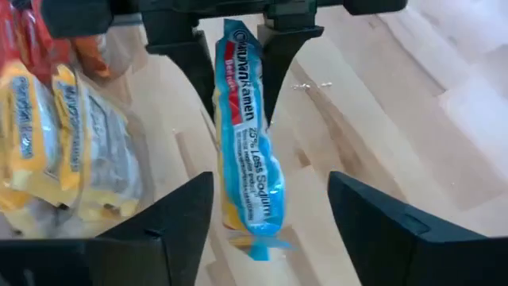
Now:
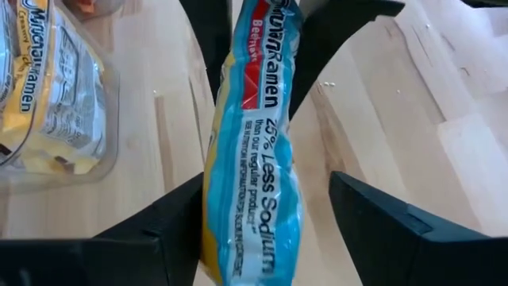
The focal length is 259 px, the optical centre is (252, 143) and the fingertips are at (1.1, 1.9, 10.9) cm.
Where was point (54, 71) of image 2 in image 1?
[89, 133]
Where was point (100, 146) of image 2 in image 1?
[138, 187]
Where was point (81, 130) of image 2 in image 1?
[119, 177]
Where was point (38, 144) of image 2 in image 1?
[89, 196]
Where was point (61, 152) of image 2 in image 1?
[108, 199]
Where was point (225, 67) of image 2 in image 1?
[215, 98]
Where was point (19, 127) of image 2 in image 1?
[73, 185]
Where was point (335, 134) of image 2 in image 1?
[342, 130]
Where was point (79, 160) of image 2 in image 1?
[123, 204]
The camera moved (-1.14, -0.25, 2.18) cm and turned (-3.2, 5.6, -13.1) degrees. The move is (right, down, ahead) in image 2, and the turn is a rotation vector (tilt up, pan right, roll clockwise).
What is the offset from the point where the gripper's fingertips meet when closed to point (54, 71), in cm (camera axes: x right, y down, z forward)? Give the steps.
Match in image 1: (89, 133)
Lens distortion: small
Without the rotation = (89, 133) rotated by (3.2, -5.6, 13.1) degrees = (59, 75)
Parallax in x = 59 - 54 = 5 px, too small to triangulate
Depth by eye: about 19.8 cm
Right of the camera: about -15.4 cm
Down from the camera: about -5.6 cm
Offset = (right, down, depth) - fingertips = (-15.4, -5.6, 19.8) - (1.1, 1.9, 10.9) = (-16.5, -7.5, 8.9) cm
Is that point where the fingertips would close? no
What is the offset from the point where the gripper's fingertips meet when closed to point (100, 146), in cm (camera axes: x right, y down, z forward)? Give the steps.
Match in image 1: (138, 187)
Lens distortion: small
Without the rotation = (138, 187) rotated by (3.2, -5.6, 13.1) degrees = (101, 143)
Parallax in y = 143 - 146 = -3 px, too small to triangulate
Depth by eye: about 25.6 cm
Right of the camera: about -15.2 cm
Down from the camera: about 0.3 cm
Offset = (right, down, depth) - fingertips = (-15.2, 0.3, 25.6) - (1.1, 1.9, 10.9) = (-16.3, -1.6, 14.7) cm
Is that point where the fingertips would close? no
